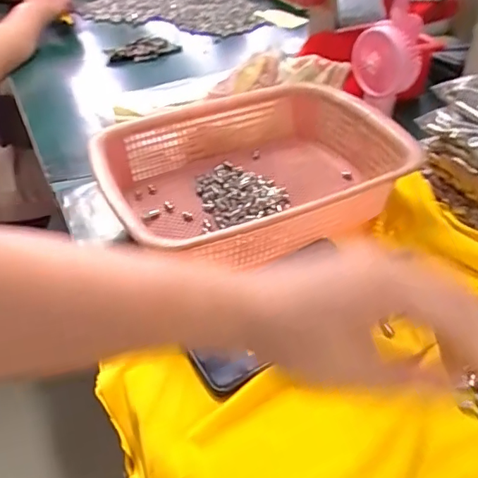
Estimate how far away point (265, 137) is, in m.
0.469
